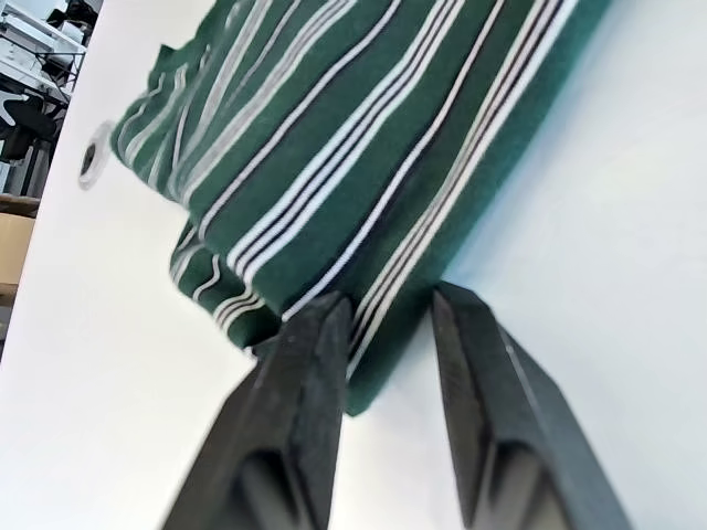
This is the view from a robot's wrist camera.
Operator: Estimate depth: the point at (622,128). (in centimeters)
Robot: about 8cm
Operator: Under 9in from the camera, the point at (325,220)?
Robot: yes
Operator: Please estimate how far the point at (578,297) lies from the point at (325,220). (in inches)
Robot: about 3in
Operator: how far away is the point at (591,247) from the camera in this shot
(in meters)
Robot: about 0.08m
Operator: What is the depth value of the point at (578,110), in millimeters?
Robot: about 86mm
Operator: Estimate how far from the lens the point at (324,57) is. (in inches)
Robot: about 5in
